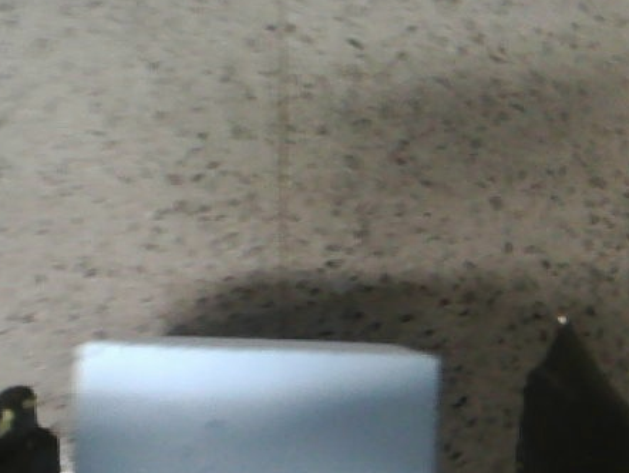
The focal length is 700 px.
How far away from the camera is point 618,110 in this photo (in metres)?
0.181

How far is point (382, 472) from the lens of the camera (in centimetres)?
11.3

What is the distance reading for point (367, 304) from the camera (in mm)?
174

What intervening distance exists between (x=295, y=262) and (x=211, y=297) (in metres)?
0.023

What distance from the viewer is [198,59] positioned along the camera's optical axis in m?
0.184

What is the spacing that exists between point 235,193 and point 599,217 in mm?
90

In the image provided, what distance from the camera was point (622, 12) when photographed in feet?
0.608

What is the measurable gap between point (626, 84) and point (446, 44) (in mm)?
46

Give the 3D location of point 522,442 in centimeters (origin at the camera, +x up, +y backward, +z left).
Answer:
(-3.4, -11.8, -3.4)

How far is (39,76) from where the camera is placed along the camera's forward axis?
183 mm

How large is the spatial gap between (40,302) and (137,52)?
0.070 m

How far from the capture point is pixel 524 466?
0.117m

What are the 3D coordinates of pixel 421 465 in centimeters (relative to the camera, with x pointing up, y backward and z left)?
(-3.6, -11.3, -1.7)

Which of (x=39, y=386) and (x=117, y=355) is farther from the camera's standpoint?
(x=39, y=386)

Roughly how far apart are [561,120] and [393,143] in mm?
42

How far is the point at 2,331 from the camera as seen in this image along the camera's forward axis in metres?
0.173

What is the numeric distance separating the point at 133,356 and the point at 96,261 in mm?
67

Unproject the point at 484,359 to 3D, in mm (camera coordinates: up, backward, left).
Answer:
(-30, -172, -41)

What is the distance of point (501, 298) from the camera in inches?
6.87

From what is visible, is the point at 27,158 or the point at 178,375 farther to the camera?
the point at 27,158

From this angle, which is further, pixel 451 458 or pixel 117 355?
pixel 451 458
